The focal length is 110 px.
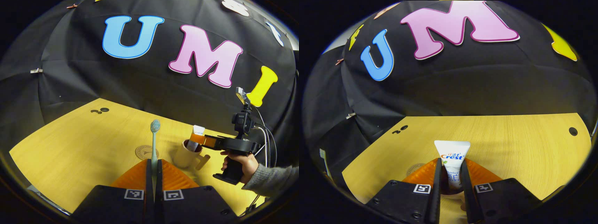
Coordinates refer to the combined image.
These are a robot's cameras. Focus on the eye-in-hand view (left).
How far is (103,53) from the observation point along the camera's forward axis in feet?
1.714

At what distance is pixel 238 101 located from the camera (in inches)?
19.87

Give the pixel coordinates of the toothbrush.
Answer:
(154, 142)

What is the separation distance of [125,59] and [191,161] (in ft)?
2.017

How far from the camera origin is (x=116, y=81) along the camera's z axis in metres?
0.631

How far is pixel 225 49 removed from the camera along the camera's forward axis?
0.383 metres

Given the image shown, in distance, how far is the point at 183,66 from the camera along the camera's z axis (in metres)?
0.489

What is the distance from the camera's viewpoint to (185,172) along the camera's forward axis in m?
0.329

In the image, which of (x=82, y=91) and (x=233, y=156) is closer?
(x=233, y=156)

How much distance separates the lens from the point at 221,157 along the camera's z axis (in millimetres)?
426

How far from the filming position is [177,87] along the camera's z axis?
56.2 cm

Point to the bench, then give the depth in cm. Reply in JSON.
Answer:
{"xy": [72, 147], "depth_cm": 31.4}

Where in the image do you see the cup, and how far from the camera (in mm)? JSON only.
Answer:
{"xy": [184, 154], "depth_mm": 327}

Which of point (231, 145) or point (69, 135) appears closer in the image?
point (231, 145)

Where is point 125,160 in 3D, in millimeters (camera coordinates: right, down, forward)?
(-83, 190, 343)

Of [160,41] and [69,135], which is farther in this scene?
[160,41]

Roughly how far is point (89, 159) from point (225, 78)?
72.3cm

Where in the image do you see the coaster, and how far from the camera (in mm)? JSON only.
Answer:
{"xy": [145, 152], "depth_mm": 404}

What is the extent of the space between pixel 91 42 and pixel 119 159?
0.712 m

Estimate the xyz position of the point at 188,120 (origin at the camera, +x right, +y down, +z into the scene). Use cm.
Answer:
(23.8, 6.0, 65.6)

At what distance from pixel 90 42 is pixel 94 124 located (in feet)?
1.816
